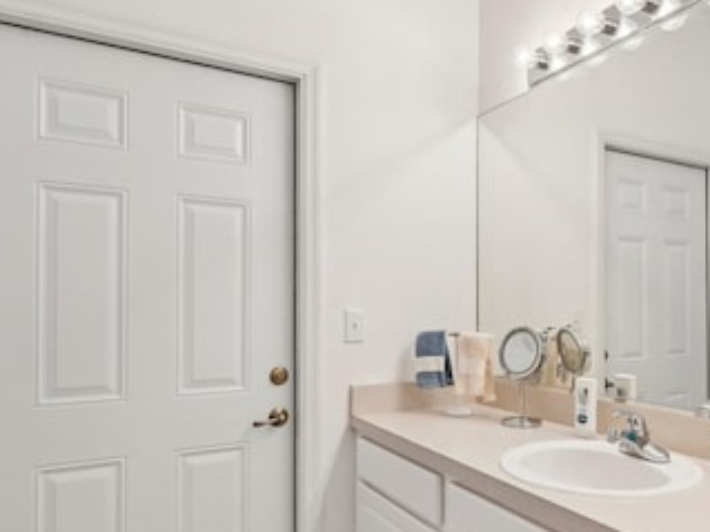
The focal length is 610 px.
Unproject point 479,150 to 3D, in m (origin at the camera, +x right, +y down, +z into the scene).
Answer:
(0.49, -0.44, 2.30)

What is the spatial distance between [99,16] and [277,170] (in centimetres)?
61

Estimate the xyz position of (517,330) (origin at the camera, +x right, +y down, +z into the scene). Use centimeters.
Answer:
(56, 22, 197)

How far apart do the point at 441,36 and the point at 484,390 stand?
1312mm

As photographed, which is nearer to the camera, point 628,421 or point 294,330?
point 628,421

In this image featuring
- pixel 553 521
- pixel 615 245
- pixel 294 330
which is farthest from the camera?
pixel 294 330

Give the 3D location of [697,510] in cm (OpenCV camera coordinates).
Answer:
(63, 45, 100)

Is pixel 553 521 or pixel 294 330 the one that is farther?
pixel 294 330

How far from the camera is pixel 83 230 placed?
1845 mm

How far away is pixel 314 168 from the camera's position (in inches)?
79.8

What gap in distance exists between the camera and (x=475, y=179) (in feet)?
7.54

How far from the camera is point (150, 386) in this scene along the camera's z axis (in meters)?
1.88

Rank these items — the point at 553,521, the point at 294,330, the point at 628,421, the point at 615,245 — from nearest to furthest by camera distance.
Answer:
the point at 553,521 < the point at 628,421 < the point at 615,245 < the point at 294,330

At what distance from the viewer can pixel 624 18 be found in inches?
66.4

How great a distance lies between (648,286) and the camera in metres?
1.62

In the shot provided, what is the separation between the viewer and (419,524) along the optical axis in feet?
5.18

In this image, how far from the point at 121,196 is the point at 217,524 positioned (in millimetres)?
1018

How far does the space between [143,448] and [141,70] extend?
110 cm

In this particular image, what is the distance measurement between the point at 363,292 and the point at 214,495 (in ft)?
2.58

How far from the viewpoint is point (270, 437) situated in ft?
6.58

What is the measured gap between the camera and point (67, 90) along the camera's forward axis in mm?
1858

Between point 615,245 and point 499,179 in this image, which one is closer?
point 615,245

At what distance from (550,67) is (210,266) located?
1.27m
